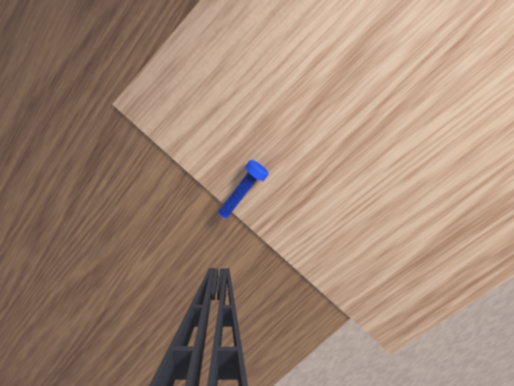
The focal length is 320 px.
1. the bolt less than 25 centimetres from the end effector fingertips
Yep.
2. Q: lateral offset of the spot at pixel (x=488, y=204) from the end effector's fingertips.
Lining my fingers up with the spot at pixel (x=488, y=204) takes a sideways move of 22.1 centimetres to the right.
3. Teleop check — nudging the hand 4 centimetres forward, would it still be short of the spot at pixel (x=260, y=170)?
Yep.
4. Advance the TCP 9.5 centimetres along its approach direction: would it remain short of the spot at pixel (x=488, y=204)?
Yep.
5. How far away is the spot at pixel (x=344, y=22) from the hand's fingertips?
Distance from the fingertips to the spot at pixel (x=344, y=22): 18.8 centimetres.
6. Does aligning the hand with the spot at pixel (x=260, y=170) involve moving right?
Yep.
